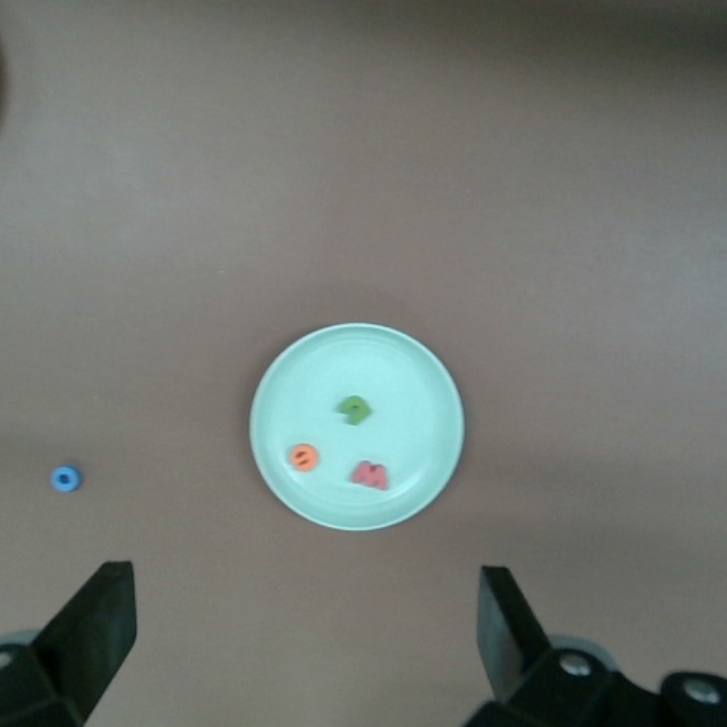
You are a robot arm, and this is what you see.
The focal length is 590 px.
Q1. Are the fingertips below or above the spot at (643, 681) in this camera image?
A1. above

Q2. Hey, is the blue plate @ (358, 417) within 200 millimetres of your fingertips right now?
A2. no

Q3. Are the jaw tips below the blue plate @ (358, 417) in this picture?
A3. yes

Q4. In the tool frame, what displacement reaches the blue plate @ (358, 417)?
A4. 22 millimetres to the right / 36 millimetres down / 401 millimetres forward

